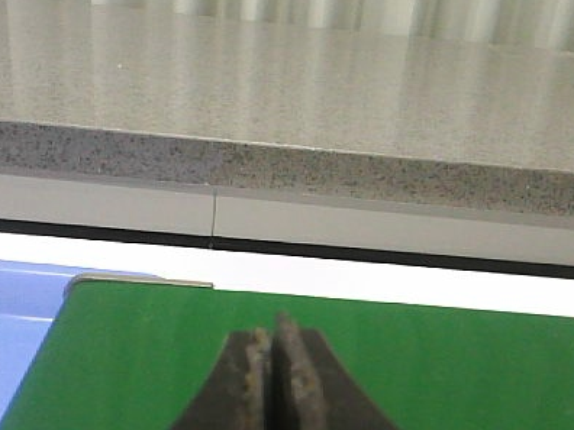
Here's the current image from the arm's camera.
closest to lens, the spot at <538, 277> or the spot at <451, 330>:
spot at <451, 330>
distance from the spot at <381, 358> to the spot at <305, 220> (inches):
9.8
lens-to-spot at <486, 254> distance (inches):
23.5
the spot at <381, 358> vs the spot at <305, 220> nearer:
spot at <381, 358>
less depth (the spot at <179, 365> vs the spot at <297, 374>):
spot at <297, 374>
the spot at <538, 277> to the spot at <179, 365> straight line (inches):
14.9
